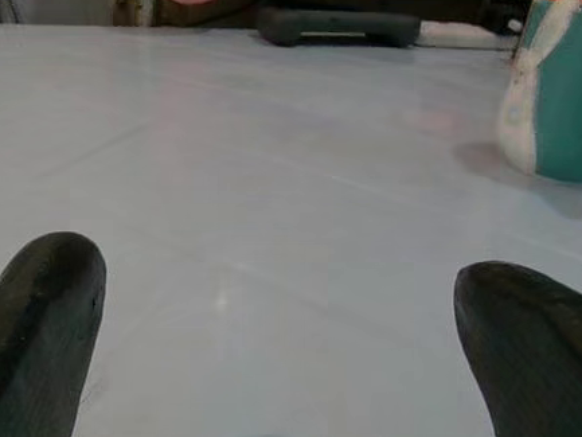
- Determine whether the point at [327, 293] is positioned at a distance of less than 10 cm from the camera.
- no
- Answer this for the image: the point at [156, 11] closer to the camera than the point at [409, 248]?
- no
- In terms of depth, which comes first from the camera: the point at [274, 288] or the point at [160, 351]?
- the point at [160, 351]
